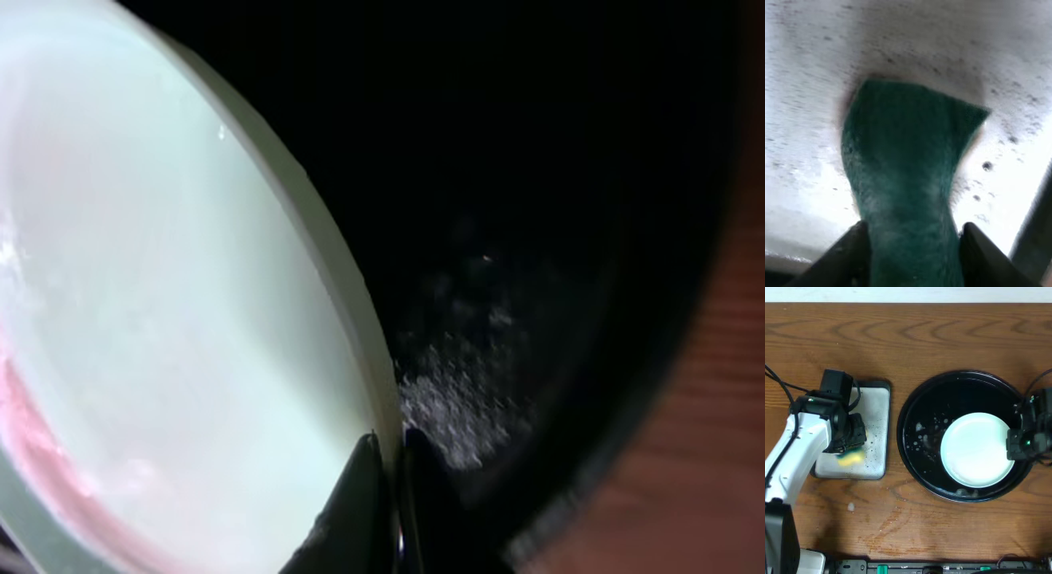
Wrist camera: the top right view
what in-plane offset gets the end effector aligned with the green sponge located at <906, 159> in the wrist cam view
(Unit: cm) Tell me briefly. That's 0.3 cm to the left and 1.7 cm up.
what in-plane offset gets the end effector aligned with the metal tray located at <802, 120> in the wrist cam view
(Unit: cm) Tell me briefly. That's 5.8 cm to the left and 2.4 cm up.
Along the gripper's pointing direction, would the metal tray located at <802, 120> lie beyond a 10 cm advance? No.
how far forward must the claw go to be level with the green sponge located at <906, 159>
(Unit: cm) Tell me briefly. 2.7 cm from the fingertips.
